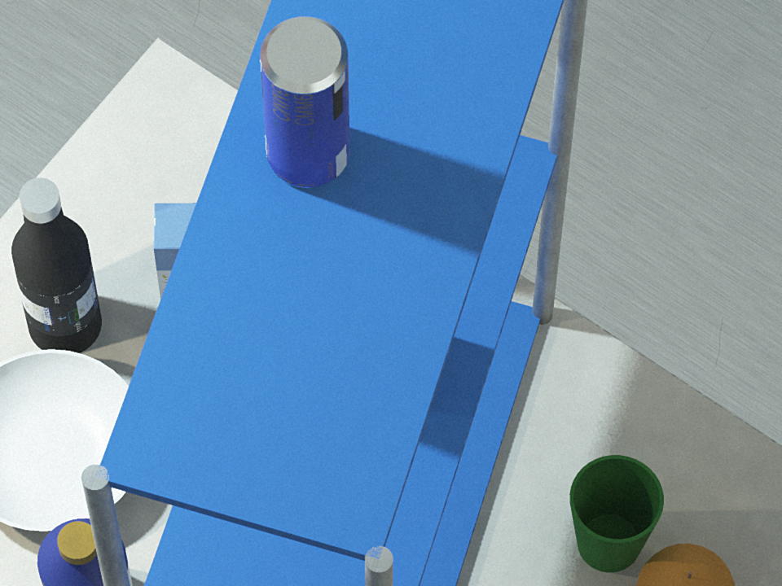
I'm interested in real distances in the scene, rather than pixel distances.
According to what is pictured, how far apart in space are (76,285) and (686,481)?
506mm

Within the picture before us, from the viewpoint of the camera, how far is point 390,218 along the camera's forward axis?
7.102 ft

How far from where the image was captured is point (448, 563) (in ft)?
8.797

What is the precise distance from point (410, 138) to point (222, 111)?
691 mm

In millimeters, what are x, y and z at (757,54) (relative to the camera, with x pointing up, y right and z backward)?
(260, 400, -3745)

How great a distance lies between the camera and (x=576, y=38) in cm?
235.0

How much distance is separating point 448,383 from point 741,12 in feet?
4.688

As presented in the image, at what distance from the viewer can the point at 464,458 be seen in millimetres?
2719

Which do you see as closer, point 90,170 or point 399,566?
point 399,566

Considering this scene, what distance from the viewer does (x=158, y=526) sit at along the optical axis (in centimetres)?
270.5

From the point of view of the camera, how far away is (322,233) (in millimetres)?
2160

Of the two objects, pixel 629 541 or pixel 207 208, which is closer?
pixel 207 208

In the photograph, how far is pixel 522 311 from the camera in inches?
109.17

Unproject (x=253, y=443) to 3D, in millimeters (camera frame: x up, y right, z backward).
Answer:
(-93, -84, -2100)

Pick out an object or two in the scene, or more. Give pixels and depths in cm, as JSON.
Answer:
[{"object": "can", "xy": [305, 101], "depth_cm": 206.4}, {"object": "cup", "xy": [614, 510], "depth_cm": 270.0}]

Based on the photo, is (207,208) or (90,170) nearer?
(207,208)

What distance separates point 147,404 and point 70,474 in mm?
622

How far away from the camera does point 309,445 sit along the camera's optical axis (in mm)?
2099
